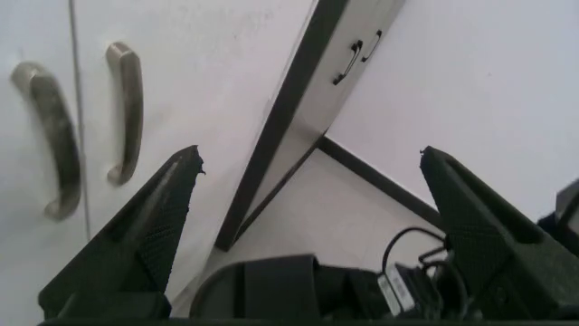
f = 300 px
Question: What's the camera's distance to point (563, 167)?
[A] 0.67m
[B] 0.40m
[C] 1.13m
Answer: C

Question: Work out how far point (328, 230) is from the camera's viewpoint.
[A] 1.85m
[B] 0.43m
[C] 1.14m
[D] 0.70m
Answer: C

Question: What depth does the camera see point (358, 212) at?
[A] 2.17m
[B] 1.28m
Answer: B

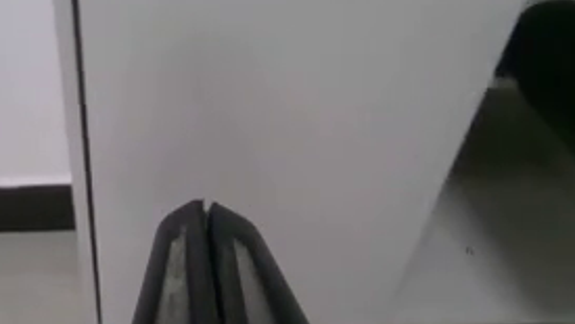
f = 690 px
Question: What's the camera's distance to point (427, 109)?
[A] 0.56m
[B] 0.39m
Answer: B

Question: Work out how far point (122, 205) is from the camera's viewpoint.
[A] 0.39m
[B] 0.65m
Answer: A

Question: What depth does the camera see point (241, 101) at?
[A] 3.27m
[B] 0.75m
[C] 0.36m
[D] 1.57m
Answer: C

